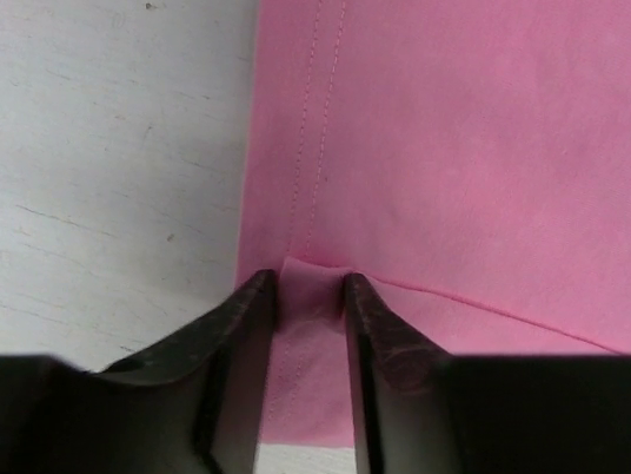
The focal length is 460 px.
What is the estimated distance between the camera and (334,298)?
5.98 inches

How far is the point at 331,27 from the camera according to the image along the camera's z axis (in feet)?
0.401

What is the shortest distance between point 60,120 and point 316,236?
8.7cm

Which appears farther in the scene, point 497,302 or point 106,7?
point 497,302

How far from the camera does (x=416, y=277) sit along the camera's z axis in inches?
5.85

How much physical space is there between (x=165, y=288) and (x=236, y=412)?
0.085 metres

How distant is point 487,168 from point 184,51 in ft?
0.305

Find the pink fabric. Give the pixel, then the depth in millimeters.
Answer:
[487, 120], 127 millimeters

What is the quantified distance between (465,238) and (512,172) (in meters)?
0.024

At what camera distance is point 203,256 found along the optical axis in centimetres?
15.6

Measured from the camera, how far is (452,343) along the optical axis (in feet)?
0.514

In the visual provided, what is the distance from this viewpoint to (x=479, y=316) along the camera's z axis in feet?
0.497

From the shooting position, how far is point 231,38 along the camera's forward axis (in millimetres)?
127

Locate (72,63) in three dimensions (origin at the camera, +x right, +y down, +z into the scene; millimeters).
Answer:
(-71, -51, 135)

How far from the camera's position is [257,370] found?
112 millimetres

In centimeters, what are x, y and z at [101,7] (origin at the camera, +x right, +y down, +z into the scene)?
(-6.0, -6.4, 12.8)

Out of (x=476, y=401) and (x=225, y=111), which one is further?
(x=225, y=111)
